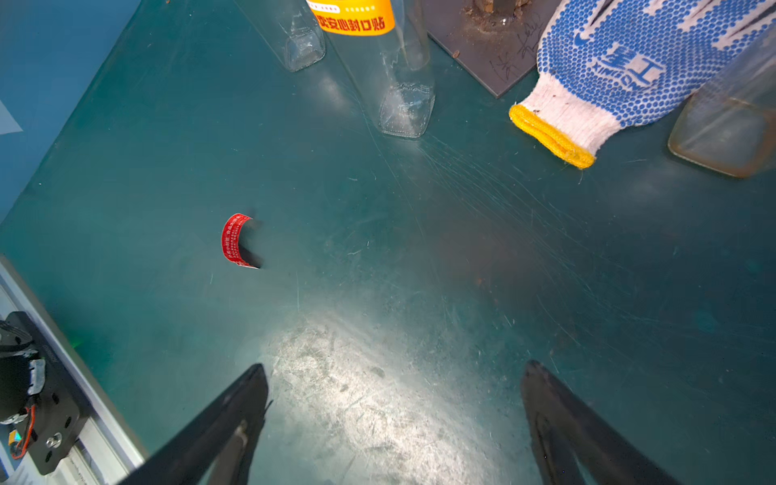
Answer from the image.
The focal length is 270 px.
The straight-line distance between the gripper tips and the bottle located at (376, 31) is 7.2 inches.
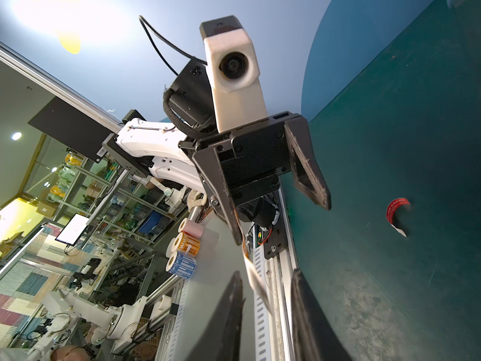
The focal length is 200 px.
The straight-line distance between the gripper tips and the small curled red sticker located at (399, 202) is 12.9 inches.
